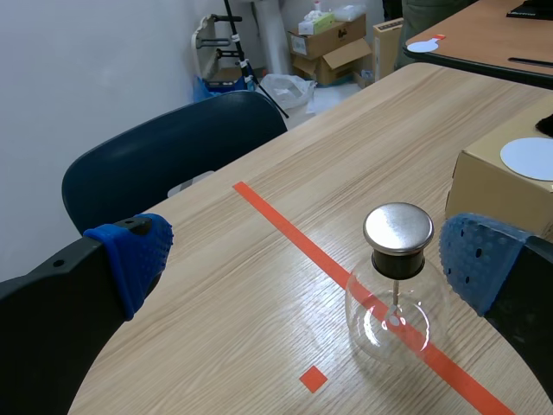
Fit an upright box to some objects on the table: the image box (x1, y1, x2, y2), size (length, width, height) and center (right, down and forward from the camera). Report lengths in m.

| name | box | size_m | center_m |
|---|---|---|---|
| clear glass jar | [346, 203, 449, 367] | [0.086, 0.064, 0.154] | [0.104, 0.076, 0.291] |

